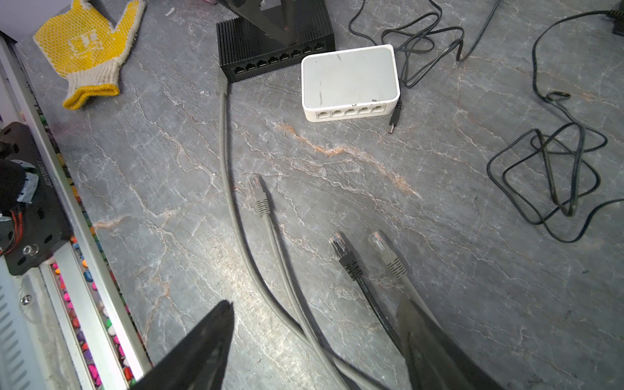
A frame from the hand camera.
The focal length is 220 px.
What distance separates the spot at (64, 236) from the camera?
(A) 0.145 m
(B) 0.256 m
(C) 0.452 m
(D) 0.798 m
(B)
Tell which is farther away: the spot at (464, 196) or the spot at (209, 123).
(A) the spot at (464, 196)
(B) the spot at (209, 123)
(B)
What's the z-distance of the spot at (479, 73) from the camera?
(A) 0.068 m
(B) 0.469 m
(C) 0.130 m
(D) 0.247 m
(D)
